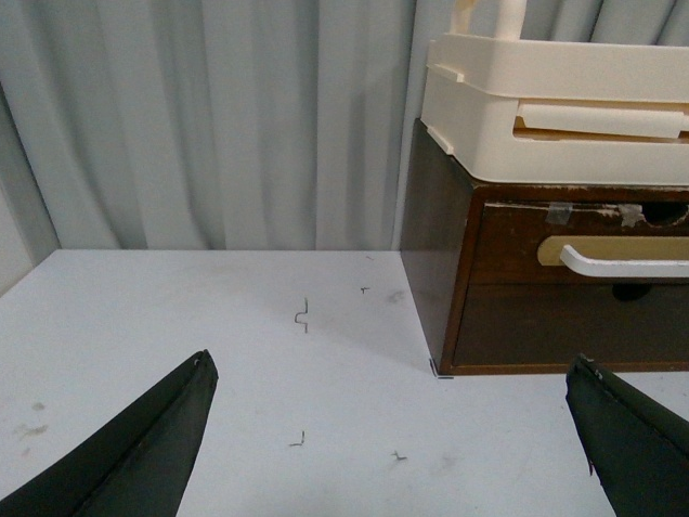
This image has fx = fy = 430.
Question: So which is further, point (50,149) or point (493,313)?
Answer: Point (50,149).

